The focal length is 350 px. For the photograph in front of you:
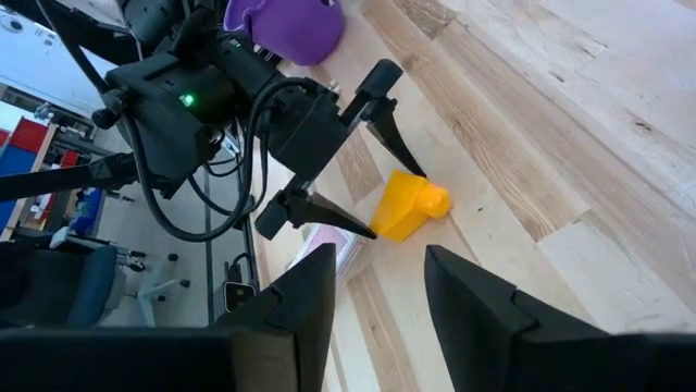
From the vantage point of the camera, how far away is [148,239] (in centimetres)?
341.5

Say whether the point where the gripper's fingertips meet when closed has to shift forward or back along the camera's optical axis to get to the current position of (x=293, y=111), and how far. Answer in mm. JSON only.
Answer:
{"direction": "forward", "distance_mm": 152}

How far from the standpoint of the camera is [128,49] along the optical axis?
585 mm

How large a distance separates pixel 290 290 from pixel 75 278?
9.723 feet

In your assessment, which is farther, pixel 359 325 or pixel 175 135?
pixel 359 325

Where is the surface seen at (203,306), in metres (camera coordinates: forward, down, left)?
(2.291, 0.700, 0.944)

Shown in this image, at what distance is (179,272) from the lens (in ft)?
8.853

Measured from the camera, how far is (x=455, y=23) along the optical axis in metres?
0.397

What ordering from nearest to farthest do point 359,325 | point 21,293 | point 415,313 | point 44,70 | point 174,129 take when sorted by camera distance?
point 174,129
point 415,313
point 359,325
point 21,293
point 44,70

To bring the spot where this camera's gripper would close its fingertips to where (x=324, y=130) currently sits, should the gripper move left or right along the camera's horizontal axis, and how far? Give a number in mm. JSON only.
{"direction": "left", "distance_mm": 28}

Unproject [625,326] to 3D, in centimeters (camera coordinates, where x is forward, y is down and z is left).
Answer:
(21.3, 7.7, -16.9)

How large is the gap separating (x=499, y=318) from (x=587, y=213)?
0.759 feet

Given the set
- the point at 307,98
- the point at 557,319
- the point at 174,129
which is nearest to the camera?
the point at 557,319

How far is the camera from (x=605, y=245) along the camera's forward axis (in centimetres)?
23.4

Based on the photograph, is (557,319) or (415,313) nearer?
(557,319)

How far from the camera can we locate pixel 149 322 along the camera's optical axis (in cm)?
255.5

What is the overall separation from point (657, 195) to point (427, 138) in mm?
194

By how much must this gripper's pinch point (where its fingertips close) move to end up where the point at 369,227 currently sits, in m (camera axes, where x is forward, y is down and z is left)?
(0.242, 0.009, -0.010)

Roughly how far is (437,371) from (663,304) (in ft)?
0.513

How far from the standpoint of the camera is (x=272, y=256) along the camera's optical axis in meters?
0.485

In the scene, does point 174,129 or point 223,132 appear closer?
point 174,129

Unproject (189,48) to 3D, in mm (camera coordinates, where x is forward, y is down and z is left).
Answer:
(251, -107, 114)

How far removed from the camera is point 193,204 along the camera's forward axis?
2.958 metres

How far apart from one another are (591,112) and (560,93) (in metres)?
0.032

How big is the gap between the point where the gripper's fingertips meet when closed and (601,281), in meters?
0.198

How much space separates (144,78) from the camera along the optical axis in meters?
0.223
